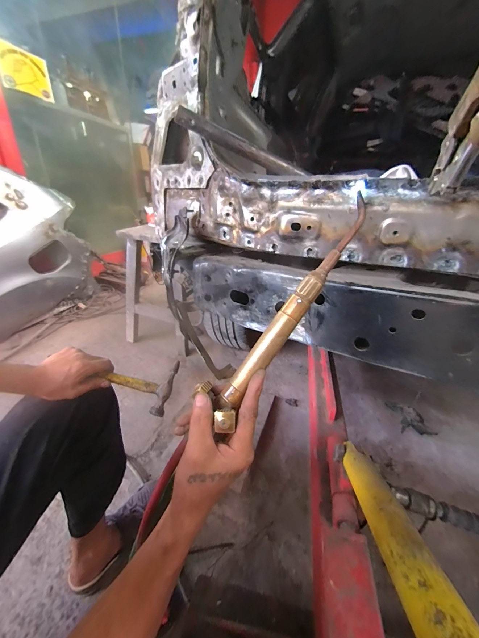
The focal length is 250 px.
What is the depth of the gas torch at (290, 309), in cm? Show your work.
Edge pixels: (361, 196), (214, 431)
Physical size ≈ 32.3 cm
Size in the image = √((361 - 214)² + (431 - 196)²) = 277 px
Depth = focal length × physical size / size in the image = 250 × 32.3 / 277 = 29.2 cm
